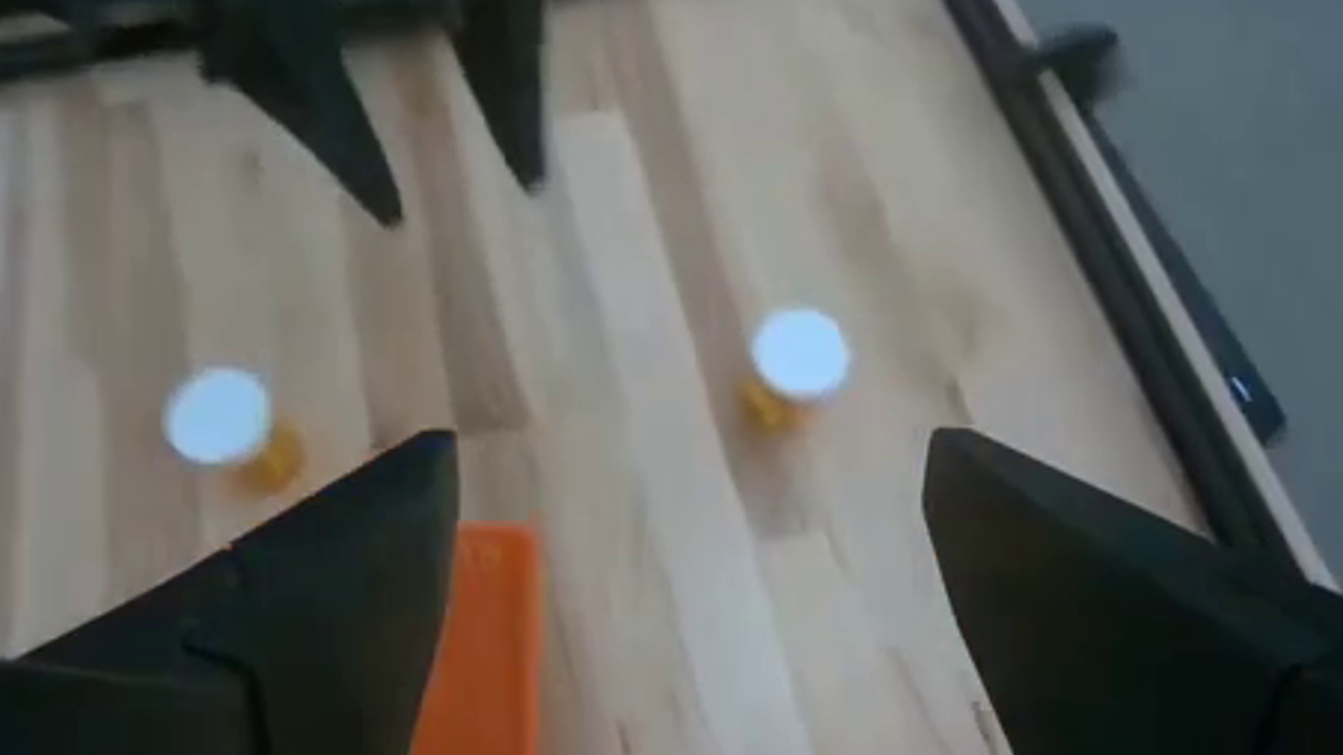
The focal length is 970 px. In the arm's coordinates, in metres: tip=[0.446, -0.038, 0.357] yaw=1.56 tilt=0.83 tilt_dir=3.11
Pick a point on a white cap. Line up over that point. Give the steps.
White cap: pixel (215, 411)
Spot straight below the gripper: (608, 709)
Error right in the picture ≈ -0.178 m
Error up in the picture ≈ 0.117 m
Picture right, in the arm's axes = (cos(yaw), sin(yaw)) = (cos(1.56), sin(1.56)) = (0.011, 1.000)
Picture up, in the arm's axes = (-sin(yaw), cos(yaw)) = (-1.000, 0.011)
Move = error right × picture right + error up × picture up = -0.178 × (0.011, 1.000) + 0.117 × (-1.000, 0.011) = (-0.119, -0.177) m
Goal = tip + move = (0.446, -0.038) + (-0.119, -0.177) = (0.327, -0.215) m
Distance to move = √((-0.119)² + (-0.177)²) = 0.213 m
Lined up before the move (within 0.02 m)? 0.213 ≥ 0.02, so no
